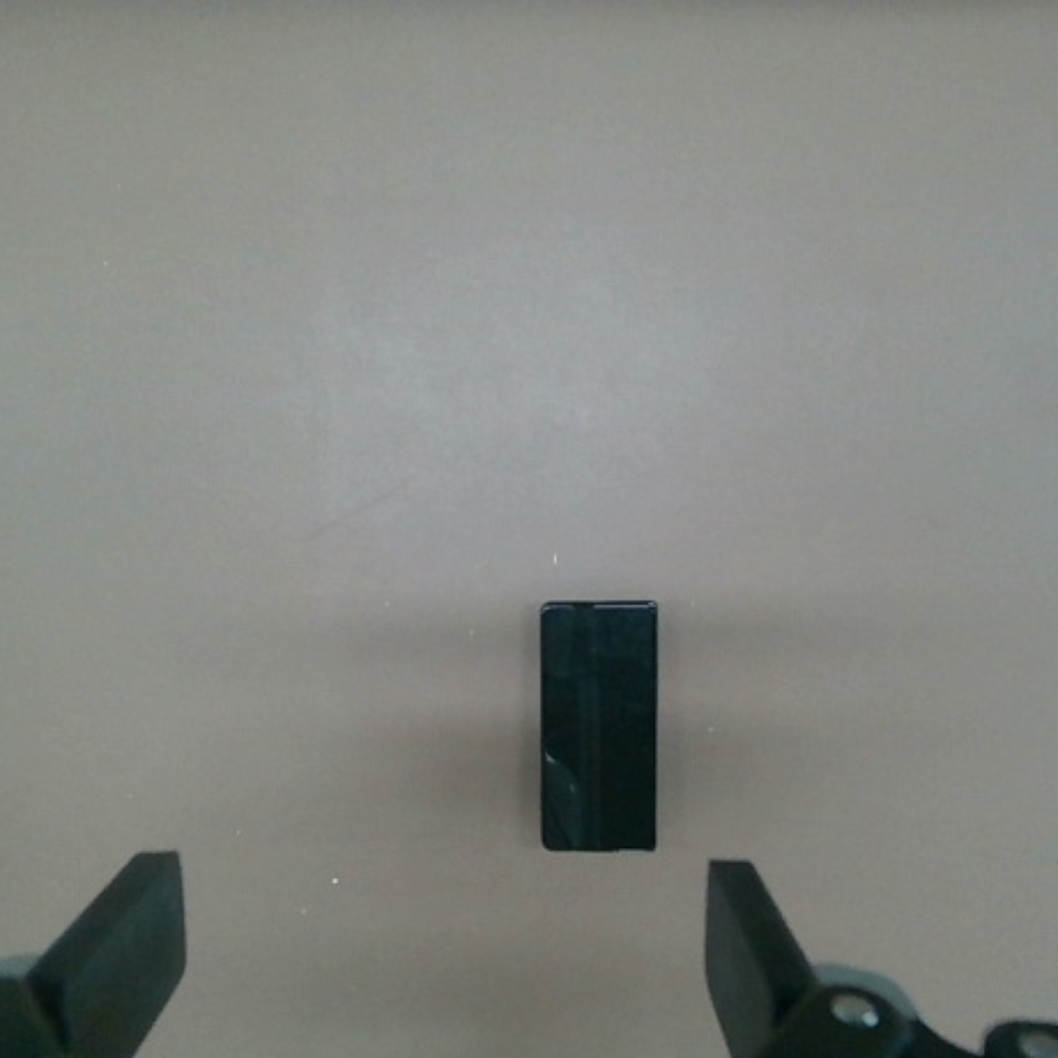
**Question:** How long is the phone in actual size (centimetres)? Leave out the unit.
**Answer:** 15.6

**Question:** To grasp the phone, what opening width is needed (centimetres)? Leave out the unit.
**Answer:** 7.0

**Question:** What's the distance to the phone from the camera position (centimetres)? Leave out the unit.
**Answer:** 54.7

